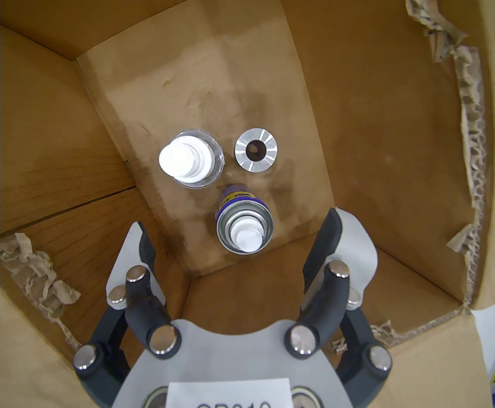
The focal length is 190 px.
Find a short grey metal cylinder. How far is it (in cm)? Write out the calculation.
Pixel: (256, 139)
Endpoints: (256, 128), (256, 172)
Size in the image = 172 - 128 = 44 px
Real size ≈ 4.2 cm
Depth = focal length × real size / size in the image = 190 × 4.2 / 44 = 18.1 cm
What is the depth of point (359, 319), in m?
0.068
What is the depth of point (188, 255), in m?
0.250
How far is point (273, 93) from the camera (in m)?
0.196
